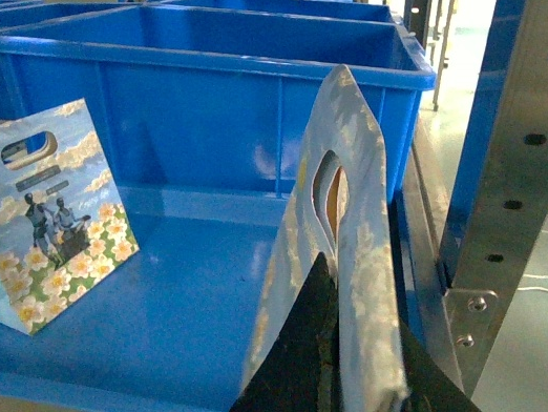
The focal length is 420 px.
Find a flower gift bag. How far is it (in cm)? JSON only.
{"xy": [42, 228], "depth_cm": 32.8}
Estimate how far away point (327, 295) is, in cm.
7.9
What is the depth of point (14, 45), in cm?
42.0
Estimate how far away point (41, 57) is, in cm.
42.7
